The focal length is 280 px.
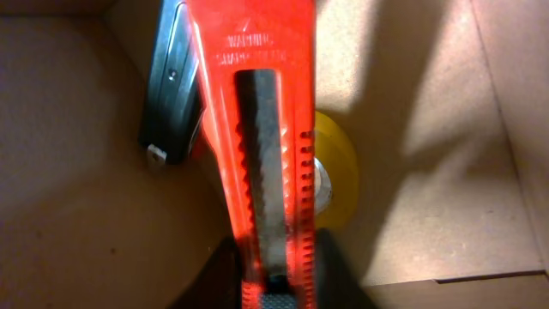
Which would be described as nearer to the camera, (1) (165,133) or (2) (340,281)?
(2) (340,281)

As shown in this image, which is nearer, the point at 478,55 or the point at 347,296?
the point at 347,296

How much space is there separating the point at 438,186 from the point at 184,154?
10.6cm

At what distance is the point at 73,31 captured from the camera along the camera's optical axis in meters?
0.112

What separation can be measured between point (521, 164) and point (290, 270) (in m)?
0.096

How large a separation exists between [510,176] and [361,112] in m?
0.061

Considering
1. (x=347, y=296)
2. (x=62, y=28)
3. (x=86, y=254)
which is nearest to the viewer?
(x=347, y=296)

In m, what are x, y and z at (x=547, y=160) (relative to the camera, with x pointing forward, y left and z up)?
(0.099, -0.099, -0.002)

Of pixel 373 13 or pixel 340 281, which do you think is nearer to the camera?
pixel 340 281

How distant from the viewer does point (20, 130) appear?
0.086 meters

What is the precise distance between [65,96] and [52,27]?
2.9 cm

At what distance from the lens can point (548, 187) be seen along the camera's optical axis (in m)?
0.103

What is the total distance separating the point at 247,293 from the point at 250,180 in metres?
0.025

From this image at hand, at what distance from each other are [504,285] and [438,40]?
0.347 feet

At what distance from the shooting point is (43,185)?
85 mm

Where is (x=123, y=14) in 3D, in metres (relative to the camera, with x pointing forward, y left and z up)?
(0.121, 0.065, 0.061)

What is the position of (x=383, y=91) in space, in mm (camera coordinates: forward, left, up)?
(105, -42, 23)

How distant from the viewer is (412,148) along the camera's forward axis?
11.2 centimetres

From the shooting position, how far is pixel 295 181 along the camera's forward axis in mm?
64

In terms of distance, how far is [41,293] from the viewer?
0.245 ft

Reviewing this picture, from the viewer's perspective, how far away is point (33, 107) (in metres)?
0.091

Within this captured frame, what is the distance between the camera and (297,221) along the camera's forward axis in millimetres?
70

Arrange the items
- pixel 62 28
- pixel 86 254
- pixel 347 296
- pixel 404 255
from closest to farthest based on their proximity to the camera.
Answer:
pixel 347 296 → pixel 86 254 → pixel 62 28 → pixel 404 255
